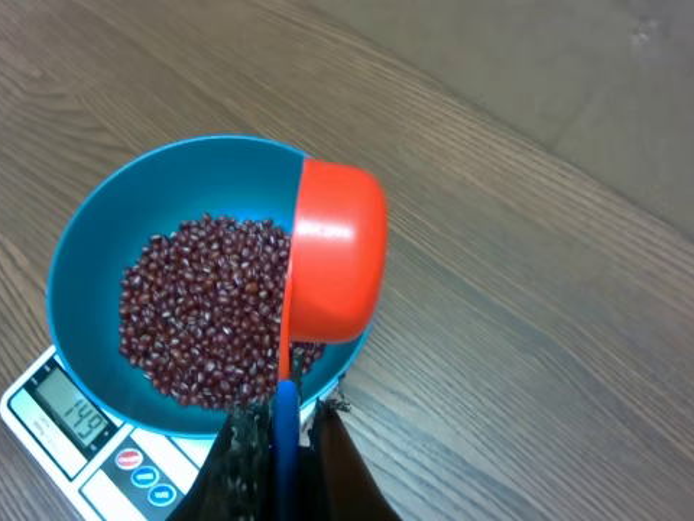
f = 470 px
Comparing point (159, 495) and point (407, 161), the more distant object is point (407, 161).
Along the camera's viewing axis, point (615, 32) is 33.9 centimeters out.
From the viewpoint of this photo, point (687, 58) is 32.3 centimeters away.
The vector from point (159, 495) to point (615, 32) has a length of 41.8 centimeters.
The distance from the camera to point (662, 363) is 34.8 centimeters.
The camera is separated from point (3, 154) by 37.0 centimeters.
In camera coordinates, point (433, 277) has a depth of 36.1 centimeters.
Point (3, 154) lies at a distance from point (687, 58) of about 51.5 centimeters.
